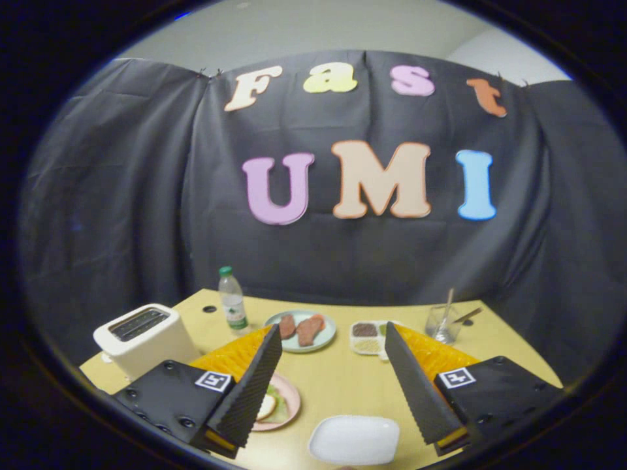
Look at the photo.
whats closer to the camera the yellow table located at (337, 382) or the pale green plate located at (319, 343)
Return JSON.
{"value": "yellow table"}

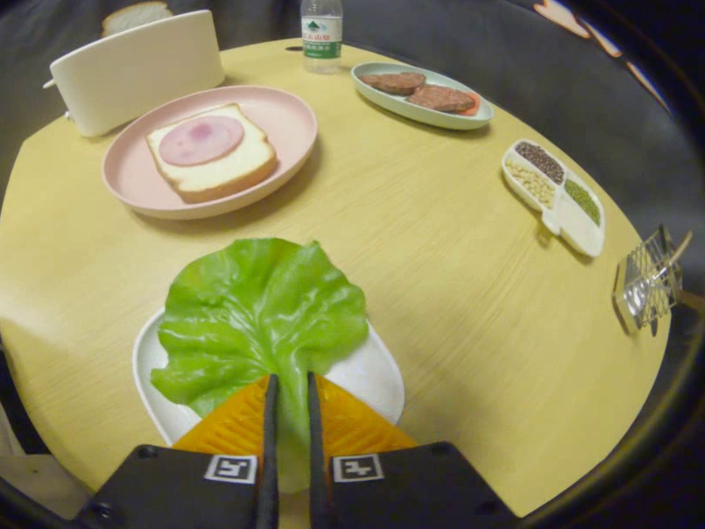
whats closer to the camera the white tray located at (376, 374) or the round pink ham slice located at (200, 140)
Return JSON.
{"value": "white tray"}

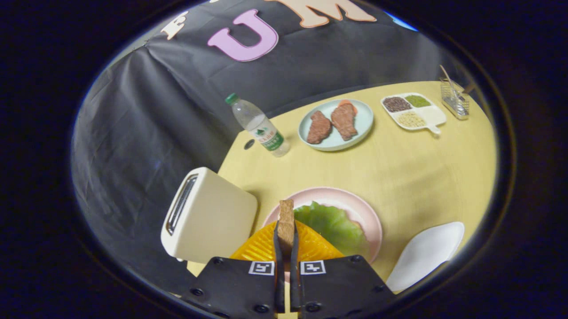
whats closer to the camera the smooth cream toaster located at (208, 217) or the blue plate located at (361, 126)
Return JSON.
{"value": "smooth cream toaster"}

